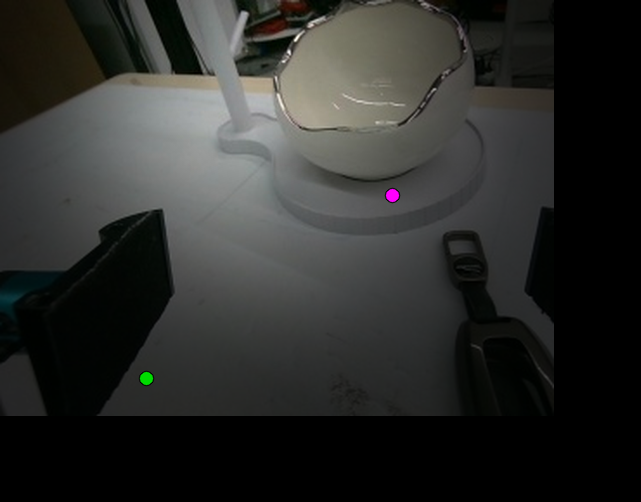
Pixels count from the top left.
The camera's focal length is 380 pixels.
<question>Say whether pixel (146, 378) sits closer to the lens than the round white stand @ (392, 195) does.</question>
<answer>Yes</answer>
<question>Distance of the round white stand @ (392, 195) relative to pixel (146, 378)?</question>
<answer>Roughly 7.4 inches</answer>
